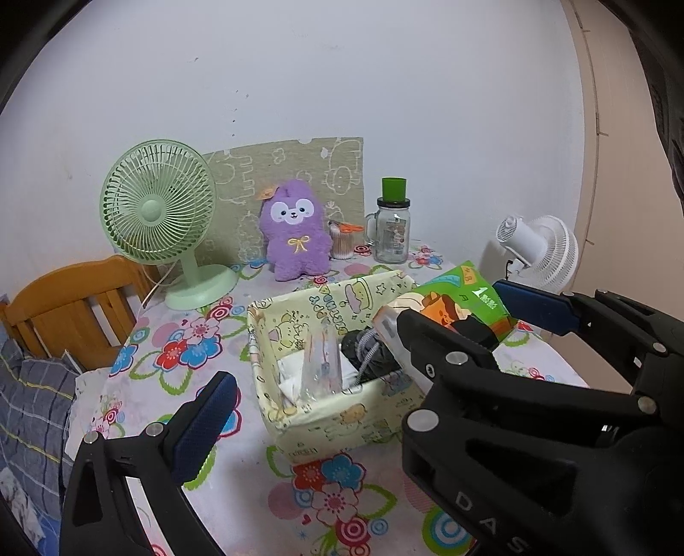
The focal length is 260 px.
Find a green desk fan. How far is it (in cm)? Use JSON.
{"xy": [157, 199], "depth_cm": 30.6}
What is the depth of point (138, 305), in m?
0.580
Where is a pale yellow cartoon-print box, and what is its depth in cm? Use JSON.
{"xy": [364, 414], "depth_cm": 18.6}
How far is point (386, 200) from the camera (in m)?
0.520
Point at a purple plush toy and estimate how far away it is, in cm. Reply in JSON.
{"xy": [290, 223], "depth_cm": 51.1}
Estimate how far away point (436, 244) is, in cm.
75.7
